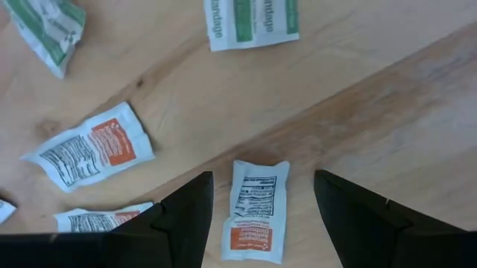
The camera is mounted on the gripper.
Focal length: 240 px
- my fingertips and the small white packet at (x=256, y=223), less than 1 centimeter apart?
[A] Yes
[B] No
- [B] No
